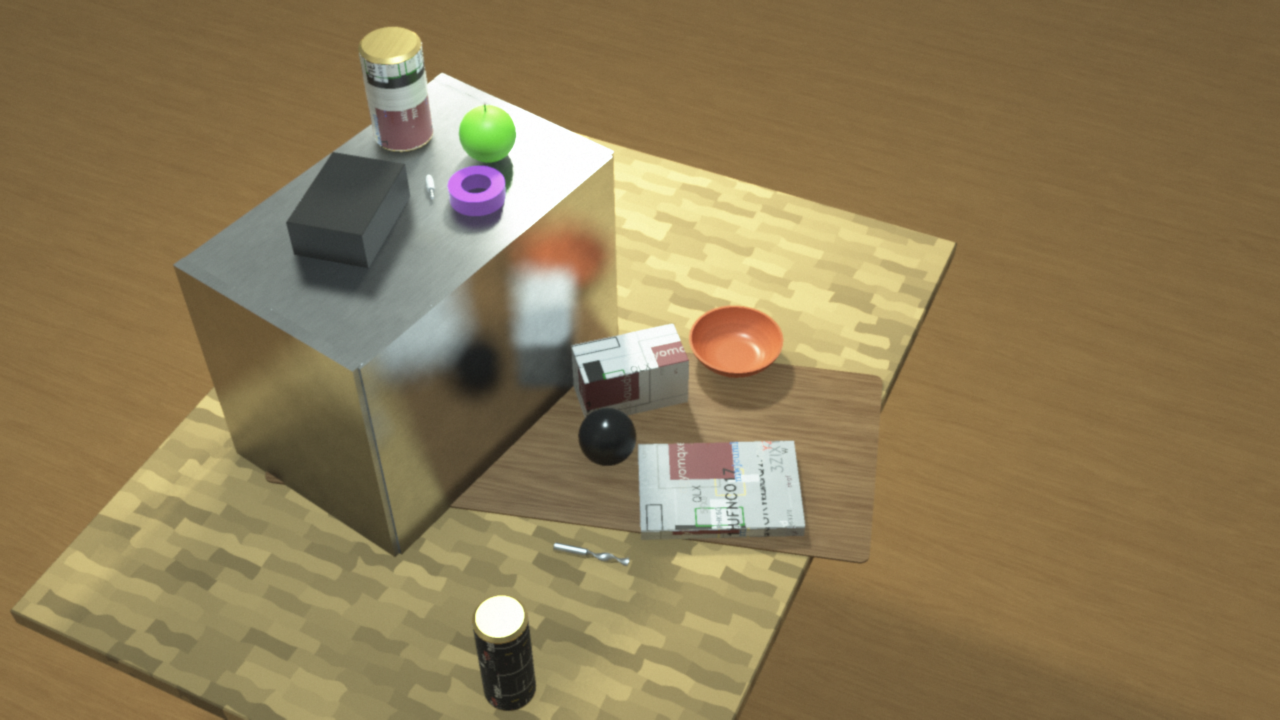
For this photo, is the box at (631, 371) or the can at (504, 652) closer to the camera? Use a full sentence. The box at (631, 371) and the can at (504, 652) differ in depth, and the closer of them is the can.
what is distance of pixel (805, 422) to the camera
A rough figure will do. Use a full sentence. The picture puts pixel (805, 422) at a depth of 1.7 m.
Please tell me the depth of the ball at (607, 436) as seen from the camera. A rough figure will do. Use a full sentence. The z-distance from the camera to the ball at (607, 436) is 1.6 m.
